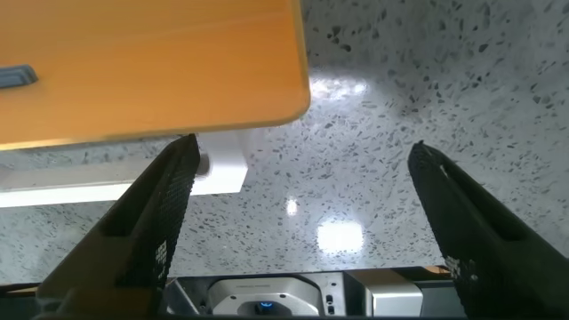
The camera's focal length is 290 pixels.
Operator: delta depth pixel [428, 127] vs pixel [97, 284]? (in inches) Leave out the unit.
Robot: 3.1
Operator: How far from the camera would you say pixel [30, 228] is? (in inches) Leave out the unit.
Robot: 8.5
Operator: What is the distance between the camera and pixel [465, 226]? (in inches) Leave out the unit.
Robot: 3.3
Operator: How much distance separates the camera from pixel [45, 247]? (in inches) Leave out the unit.
Robot: 9.2
Operator: Estimate the extra distance from the camera to pixel [218, 260] compared with pixel [485, 166]. (in inches) Leave out the unit.
Robot: 3.0
